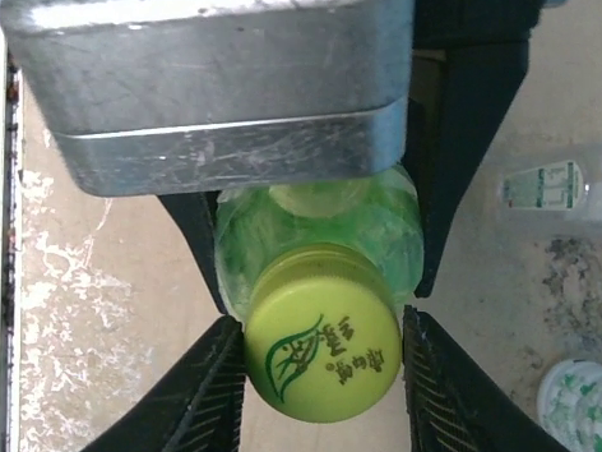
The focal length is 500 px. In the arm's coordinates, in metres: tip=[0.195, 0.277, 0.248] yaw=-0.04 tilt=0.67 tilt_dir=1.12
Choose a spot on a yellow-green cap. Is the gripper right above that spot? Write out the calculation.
Yellow-green cap: pixel (322, 332)
Spot straight below the gripper: (322, 337)
Error right in the picture ≈ -0.002 m
Error up in the picture ≈ 0.003 m
Picture right, in the arm's axes = (cos(yaw), sin(yaw)) = (cos(-0.04), sin(-0.04)) = (0.999, -0.040)
Picture up, in the arm's axes = (-sin(yaw), cos(yaw)) = (0.040, 0.999)
Move = error right × picture right + error up × picture up = -0.002 × (0.999, -0.040) + 0.003 × (0.040, 0.999) = (-0.002, 0.003) m
Target = tip + move = (0.195, 0.277) + (-0.002, 0.003) = (0.193, 0.280) m
Distance to move = √((-0.002)² + 0.003²) = 0.004 m
Lined up (within 0.02 m)? 0.004 < 0.02, so yes
